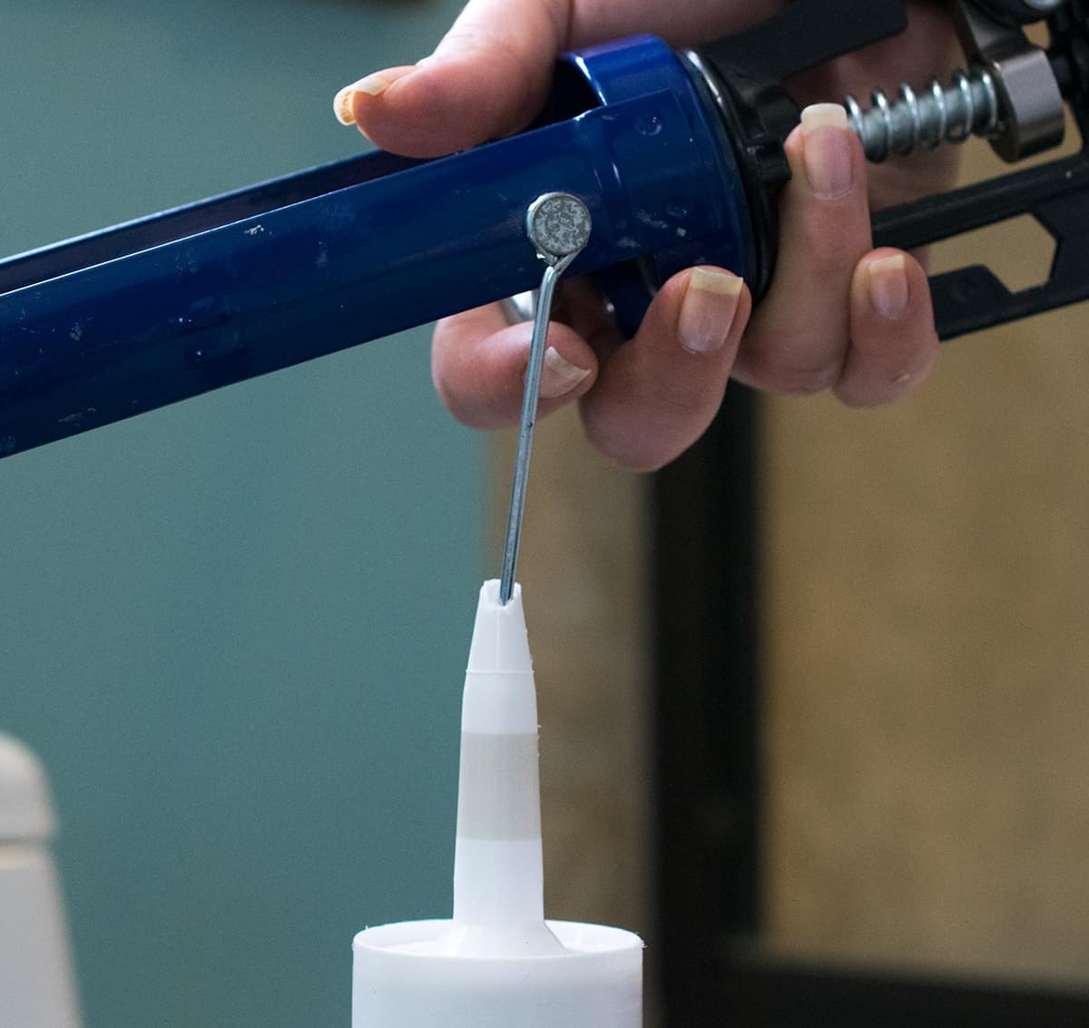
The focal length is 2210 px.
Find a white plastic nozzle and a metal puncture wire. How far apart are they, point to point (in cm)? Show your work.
White plastic nozzle: pixel (500, 788), depth ≈ 35.0 cm
Metal puncture wire: pixel (557, 251), depth ≈ 37.2 cm
Offset across the image ≈ 8.8 cm
Depth offset = 37.2 − 35.0 = 2.2 cm
Total distance = √(offset across the image² + depth offset²) = √(8.8² + 2.2²) = 9.1 cm
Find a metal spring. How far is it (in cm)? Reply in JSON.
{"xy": [926, 115], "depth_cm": 42.9}
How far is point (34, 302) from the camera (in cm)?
35.1
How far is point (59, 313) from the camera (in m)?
0.351
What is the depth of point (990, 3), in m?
0.458
